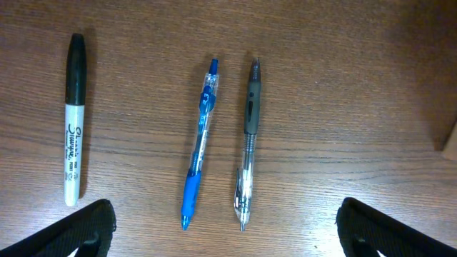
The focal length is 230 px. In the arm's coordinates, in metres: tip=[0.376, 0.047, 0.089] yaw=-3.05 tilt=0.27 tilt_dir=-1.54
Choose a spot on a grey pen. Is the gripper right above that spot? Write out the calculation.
Grey pen: pixel (245, 172)
Spot straight below the gripper: (226, 147)
Offset right in the picture ~ 0.016 m
Offset up in the picture ~ -0.020 m
Picture right, in the arm's axes = (cos(yaw), sin(yaw)) = (cos(-3.05), sin(-3.05)) = (-0.996, -0.091)
Picture up, in the arm's axes = (-sin(yaw), cos(yaw)) = (0.091, -0.996)
Move = offset right * picture right + offset up * picture up = 0.016 * (-0.996, -0.091) + (-0.020) * (0.091, -0.996) = (-0.018, 0.018) m
New position = tip + move = (0.376, 0.047) + (-0.018, 0.018) = (0.358, 0.065) m
Distance to move = sqrt((-0.018)**2 + 0.018**2) = 0.025 m
Lined up (within 0.02 m)? 0.025 >= 0.02, so no
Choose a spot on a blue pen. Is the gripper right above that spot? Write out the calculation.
Blue pen: pixel (211, 77)
Spot straight below the gripper: (226, 147)
Offset right in the picture ~ -0.011 m
Offset up in the picture ~ 0.056 m
Picture right, in the arm's axes = (cos(yaw), sin(yaw)) = (cos(-3.05), sin(-3.05)) = (-0.996, -0.091)
Picture up, in the arm's axes = (-sin(yaw), cos(yaw)) = (0.091, -0.996)
Move = offset right * picture right + offset up * picture up = -0.011 * (-0.996, -0.091) + 0.056 * (0.091, -0.996) = (0.016, -0.055) m
New position = tip + move = (0.376, 0.047) + (0.016, -0.055) = (0.392, -0.008) m
Distance to move = sqrt(0.016**2 + (-0.055)**2) = 0.057 m
Lined up (within 0.02 m)? 0.057 >= 0.02, so no
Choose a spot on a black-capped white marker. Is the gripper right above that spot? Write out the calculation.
Black-capped white marker: pixel (76, 65)
Spot straight below the gripper: (226, 147)
Offset right in the picture ~ -0.108 m
Offset up in the picture ~ 0.063 m
Picture right, in the arm's axes = (cos(yaw), sin(yaw)) = (cos(-3.05), sin(-3.05)) = (-0.996, -0.091)
Picture up, in the arm's axes = (-sin(yaw), cos(yaw)) = (0.091, -0.996)
Move = offset right * picture right + offset up * picture up = -0.108 * (-0.996, -0.091) + 0.063 * (0.091, -0.996) = (0.113, -0.053) m
New position = tip + move = (0.376, 0.047) + (0.113, -0.053) = (0.489, -0.006) m
Distance to move = sqrt(0.113**2 + (-0.053)**2) = 0.125 m
Lined up (within 0.02 m)? 0.125 >= 0.02, so no
